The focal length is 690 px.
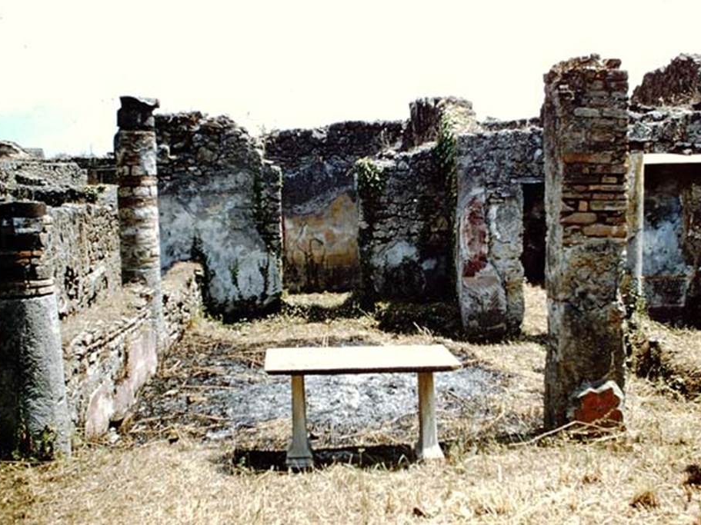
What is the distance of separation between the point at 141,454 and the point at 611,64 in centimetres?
470

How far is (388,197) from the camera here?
36.8 feet

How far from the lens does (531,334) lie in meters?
9.72

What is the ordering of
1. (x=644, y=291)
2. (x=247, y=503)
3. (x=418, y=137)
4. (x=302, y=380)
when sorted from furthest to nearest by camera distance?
1. (x=418, y=137)
2. (x=644, y=291)
3. (x=302, y=380)
4. (x=247, y=503)

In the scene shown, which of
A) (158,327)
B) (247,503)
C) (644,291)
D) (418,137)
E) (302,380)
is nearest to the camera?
(247,503)

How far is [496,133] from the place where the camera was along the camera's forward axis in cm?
966

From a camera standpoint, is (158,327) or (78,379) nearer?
(78,379)

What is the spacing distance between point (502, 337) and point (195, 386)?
14.4 ft

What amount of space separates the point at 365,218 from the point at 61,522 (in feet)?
25.4

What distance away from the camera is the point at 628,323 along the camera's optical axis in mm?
7974

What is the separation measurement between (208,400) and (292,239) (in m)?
8.44

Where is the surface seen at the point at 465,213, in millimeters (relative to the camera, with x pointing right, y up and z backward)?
(1619, 695, -9733)

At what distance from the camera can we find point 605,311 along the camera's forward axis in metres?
5.31

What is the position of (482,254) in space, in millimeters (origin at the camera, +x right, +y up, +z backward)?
(1852, 108, -9700)

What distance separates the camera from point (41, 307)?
496cm

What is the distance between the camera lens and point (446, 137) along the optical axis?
35.1 feet

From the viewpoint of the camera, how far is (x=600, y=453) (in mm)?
5016

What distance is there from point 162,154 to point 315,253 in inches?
183

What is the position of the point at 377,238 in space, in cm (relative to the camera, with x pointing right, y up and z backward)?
(44, 39, -1125)

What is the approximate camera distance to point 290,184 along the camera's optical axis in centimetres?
1515

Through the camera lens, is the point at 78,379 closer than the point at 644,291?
Yes

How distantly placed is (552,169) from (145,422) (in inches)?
165

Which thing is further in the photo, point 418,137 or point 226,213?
point 418,137
